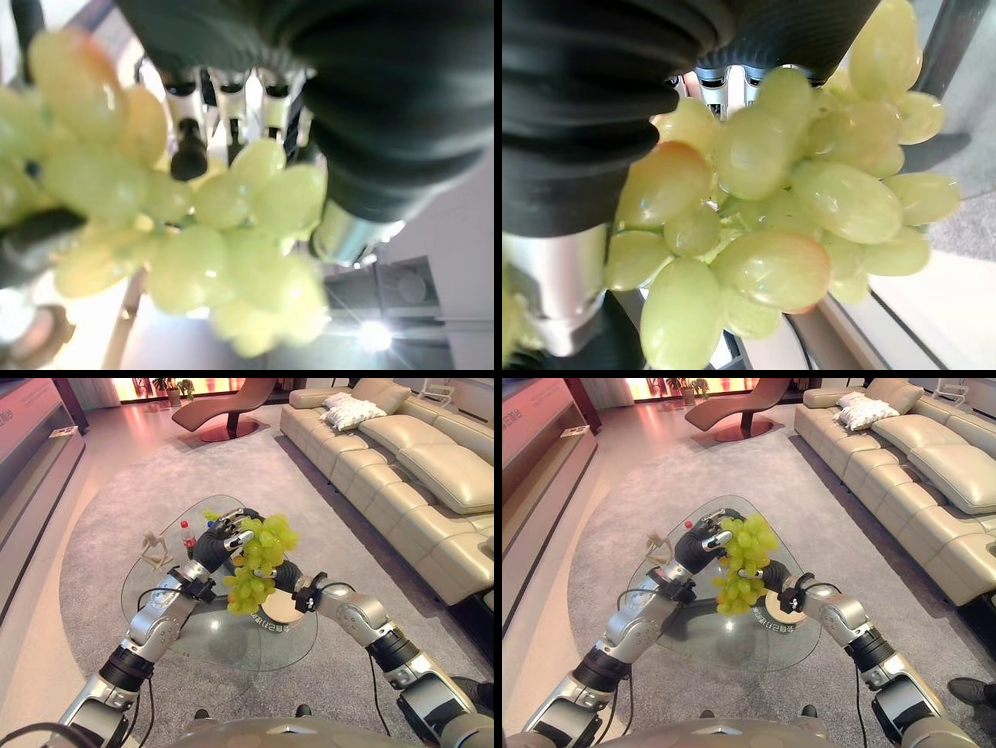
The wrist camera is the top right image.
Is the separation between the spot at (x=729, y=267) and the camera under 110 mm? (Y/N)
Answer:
Y.
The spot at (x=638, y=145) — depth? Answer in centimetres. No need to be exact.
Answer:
Around 6 cm.
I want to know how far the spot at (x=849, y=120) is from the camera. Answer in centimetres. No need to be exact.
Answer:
The camera is 8 cm from the spot at (x=849, y=120).
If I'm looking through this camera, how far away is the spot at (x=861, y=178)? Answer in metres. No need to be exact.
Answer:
Maybe 0.07 m.
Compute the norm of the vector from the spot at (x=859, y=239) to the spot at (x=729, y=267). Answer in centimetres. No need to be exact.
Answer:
Approximately 4 cm.
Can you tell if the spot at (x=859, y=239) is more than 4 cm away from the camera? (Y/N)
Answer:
Y.
